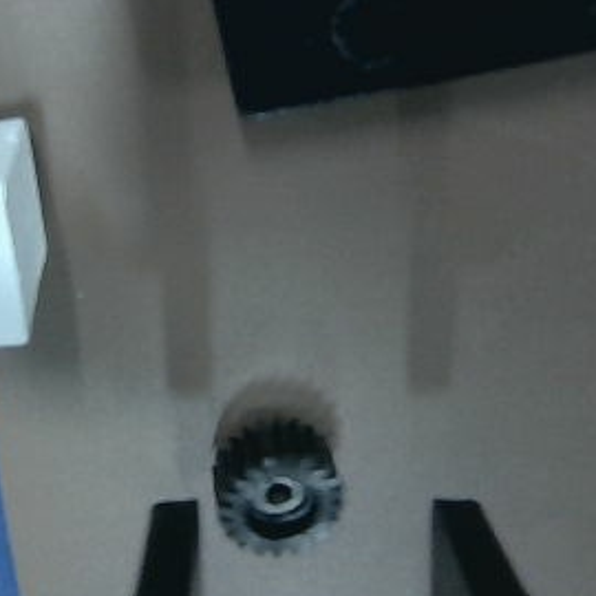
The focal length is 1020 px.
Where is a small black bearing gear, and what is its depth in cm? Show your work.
Pixel: (277, 473)
Endpoints: (278, 420), (278, 552)
Apparent size = 552 - 420 = 132 px
Physical size ≈ 2.3 cm
Depth = focal length · physical size / apparent size = 1020 · 2.3 / 132 = 17.8 cm
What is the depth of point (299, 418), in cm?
18.1
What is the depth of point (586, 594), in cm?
19.6
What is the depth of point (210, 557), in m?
0.192
